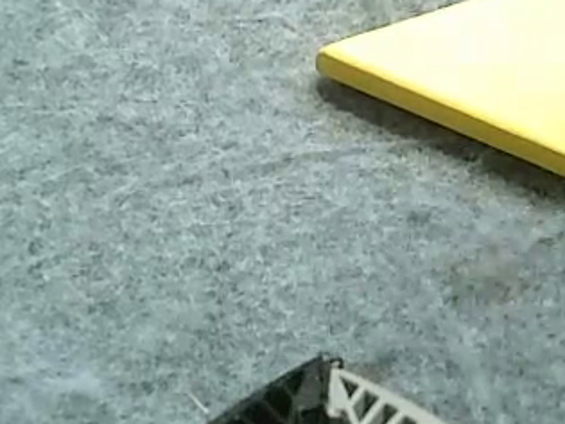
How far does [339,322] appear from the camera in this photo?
0.154 metres

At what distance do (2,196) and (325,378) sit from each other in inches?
2.96

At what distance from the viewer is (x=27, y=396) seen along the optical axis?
15.0cm

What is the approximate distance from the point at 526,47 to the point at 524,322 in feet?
0.184

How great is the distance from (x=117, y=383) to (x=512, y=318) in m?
0.076

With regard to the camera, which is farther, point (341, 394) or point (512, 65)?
point (512, 65)

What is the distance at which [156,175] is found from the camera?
0.164m

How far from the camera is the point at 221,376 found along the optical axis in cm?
15.1

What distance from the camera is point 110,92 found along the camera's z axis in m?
0.170

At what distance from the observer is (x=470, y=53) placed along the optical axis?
0.534 ft

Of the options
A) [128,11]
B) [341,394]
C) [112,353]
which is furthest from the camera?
[128,11]

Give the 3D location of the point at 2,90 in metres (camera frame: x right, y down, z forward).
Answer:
(-0.055, -0.024, 0.170)

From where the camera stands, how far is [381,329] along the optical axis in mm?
154

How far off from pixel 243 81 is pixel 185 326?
0.052 meters

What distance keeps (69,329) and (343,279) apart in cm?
5.2

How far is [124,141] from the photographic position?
166mm

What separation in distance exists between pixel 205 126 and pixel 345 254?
3.9cm

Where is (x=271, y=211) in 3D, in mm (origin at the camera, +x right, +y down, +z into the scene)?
(-2, 0, 162)

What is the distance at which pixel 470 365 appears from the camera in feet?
0.497

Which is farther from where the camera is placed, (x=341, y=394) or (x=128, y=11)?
(x=128, y=11)

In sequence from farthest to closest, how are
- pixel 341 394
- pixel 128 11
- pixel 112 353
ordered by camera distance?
pixel 128 11 > pixel 112 353 > pixel 341 394

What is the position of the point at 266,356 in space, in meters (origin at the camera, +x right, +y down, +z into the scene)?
(-0.003, 0.027, 0.152)

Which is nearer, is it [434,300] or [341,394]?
[341,394]
